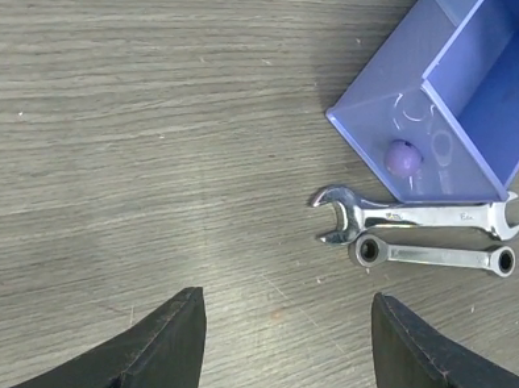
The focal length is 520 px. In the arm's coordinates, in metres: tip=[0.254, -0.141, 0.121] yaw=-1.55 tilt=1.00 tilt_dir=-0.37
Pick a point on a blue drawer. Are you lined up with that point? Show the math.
Blue drawer: at (465, 82)
Where the gripper would land if it went straight down: (170, 279)
Error right in the picture: about 0.188 m
Error up in the picture: about 0.122 m
Picture right, in the arm's axes = (cos(yaw), sin(yaw)) = (cos(-1.55), sin(-1.55)) = (0.021, -1.000)
Picture up, in the arm's axes = (-sin(yaw), cos(yaw)) = (1.000, 0.021)
Move = error right * picture right + error up * picture up = 0.188 * (0.021, -1.000) + 0.122 * (1.000, 0.021) = (0.126, -0.185) m
Goal = tip + move = (0.254, -0.141) + (0.126, -0.185) = (0.380, -0.326) m
Length of the move = sqrt(0.126^2 + (-0.185)^2) = 0.224 m
Lined up (within 0.02 m)? 0.224 >= 0.02, so no
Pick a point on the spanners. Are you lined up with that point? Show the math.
Spanners: at (419, 215)
Where the gripper would land if it went straight down: (170, 279)
Error right in the picture: about 0.153 m
Error up in the picture: about 0.036 m
Picture right, in the arm's axes = (cos(yaw), sin(yaw)) = (cos(-1.55), sin(-1.55)) = (0.021, -1.000)
Picture up, in the arm's axes = (-sin(yaw), cos(yaw)) = (1.000, 0.021)
Move = error right * picture right + error up * picture up = 0.153 * (0.021, -1.000) + 0.036 * (1.000, 0.021) = (0.039, -0.152) m
Goal = tip + move = (0.254, -0.141) + (0.039, -0.152) = (0.293, -0.293) m
Length of the move = sqrt(0.039^2 + (-0.152)^2) = 0.157 m
Lined up (within 0.02 m)? 0.157 >= 0.02, so no
